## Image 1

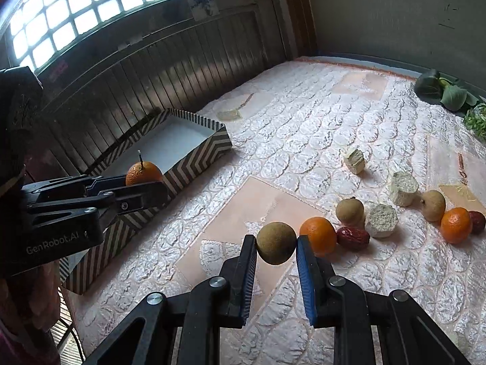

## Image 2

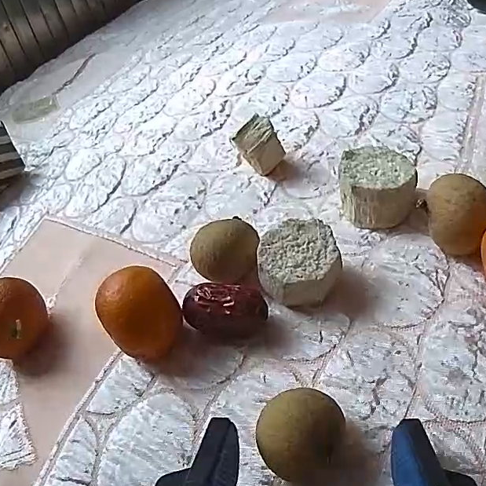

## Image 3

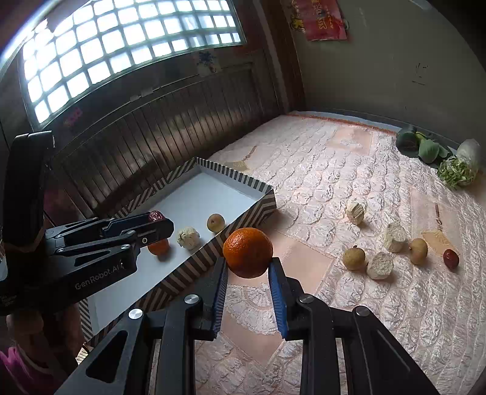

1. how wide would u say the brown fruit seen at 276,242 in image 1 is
The estimated width of the brown fruit seen at 276,242 in image 1 is 2.5 cm.
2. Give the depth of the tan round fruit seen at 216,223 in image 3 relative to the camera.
The distance from the camera to the tan round fruit seen at 216,223 in image 3 is 24.0 cm.
